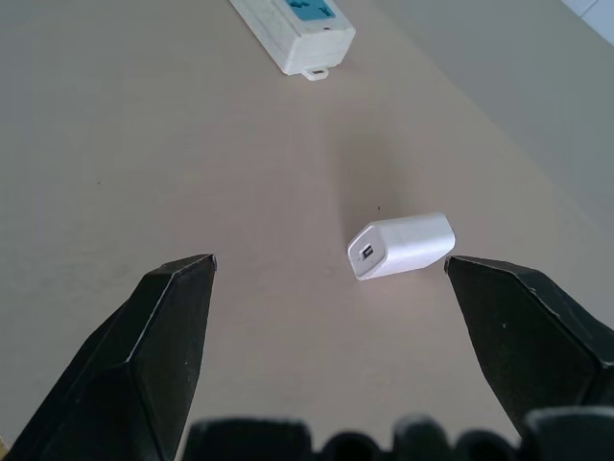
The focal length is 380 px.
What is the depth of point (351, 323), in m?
0.216
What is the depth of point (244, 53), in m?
0.287
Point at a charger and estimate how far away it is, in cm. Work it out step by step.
Position in the image: (399, 244)
Opposite edges: (347, 255), (454, 233)
Size in pixels = √((454 - 347)² + (255 - 233)²) = 109 px
Real size ≈ 6.1 cm
Distance = focal length × real size / size in pixels = 380 × 6.1 / 109 = 21.3 cm
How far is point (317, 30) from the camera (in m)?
0.264
